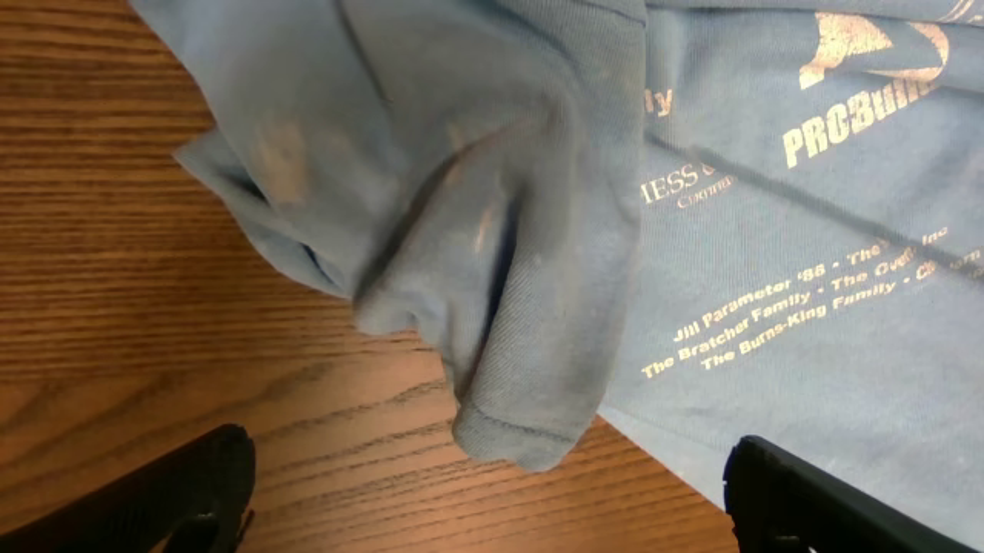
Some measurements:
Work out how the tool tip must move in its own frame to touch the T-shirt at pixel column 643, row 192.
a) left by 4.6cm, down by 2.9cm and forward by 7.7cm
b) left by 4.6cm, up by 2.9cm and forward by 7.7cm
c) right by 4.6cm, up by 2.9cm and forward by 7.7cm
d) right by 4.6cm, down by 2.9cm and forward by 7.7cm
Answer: c) right by 4.6cm, up by 2.9cm and forward by 7.7cm
